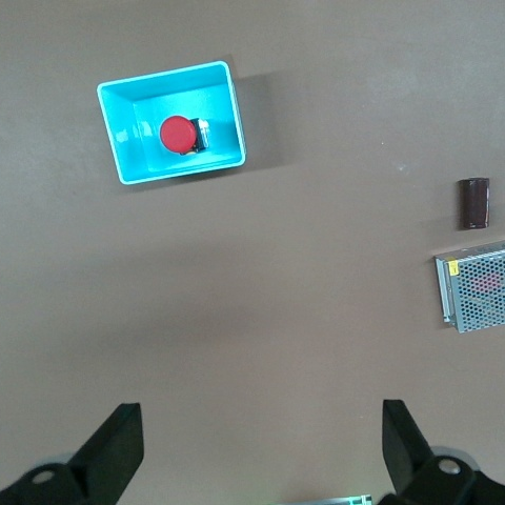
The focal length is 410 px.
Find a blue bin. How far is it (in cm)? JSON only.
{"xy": [136, 104], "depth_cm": 49.5}
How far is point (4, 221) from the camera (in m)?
0.537
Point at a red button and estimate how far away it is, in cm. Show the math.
Position in the image: (178, 130)
Endpoints: (160, 128), (196, 140)
Apparent span = sqrt((196 - 160)**2 + (140 - 128)**2) = 38 px
Physical span ~ 3.9 cm
Distance from the camera = focal length * physical span / apparent span = 410 * 3.9 / 38 = 42.1 cm
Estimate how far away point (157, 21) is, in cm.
47.5
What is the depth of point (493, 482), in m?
0.106
